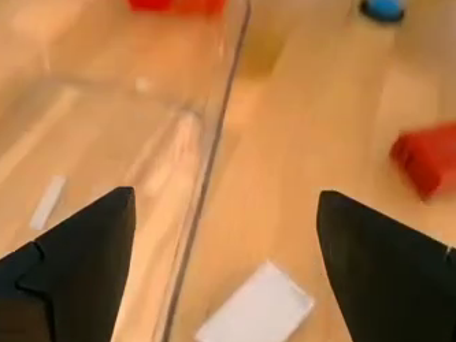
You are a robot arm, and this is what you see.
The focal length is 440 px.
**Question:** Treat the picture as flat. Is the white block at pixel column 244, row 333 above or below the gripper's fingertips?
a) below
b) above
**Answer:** a)

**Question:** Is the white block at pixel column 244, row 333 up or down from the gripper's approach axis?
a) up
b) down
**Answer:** b)

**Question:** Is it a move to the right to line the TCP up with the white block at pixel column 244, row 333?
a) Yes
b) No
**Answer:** a)

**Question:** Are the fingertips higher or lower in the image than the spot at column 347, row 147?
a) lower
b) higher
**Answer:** a)

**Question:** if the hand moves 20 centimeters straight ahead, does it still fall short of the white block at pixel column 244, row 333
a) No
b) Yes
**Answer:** a)

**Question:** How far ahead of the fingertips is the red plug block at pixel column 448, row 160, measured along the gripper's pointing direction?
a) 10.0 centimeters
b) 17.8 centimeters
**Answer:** b)

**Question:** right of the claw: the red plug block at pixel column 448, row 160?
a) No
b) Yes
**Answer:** b)

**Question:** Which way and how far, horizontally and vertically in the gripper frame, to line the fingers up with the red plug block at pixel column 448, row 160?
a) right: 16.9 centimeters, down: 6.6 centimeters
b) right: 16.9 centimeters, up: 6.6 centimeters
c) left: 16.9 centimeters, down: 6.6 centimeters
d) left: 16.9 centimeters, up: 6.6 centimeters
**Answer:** a)

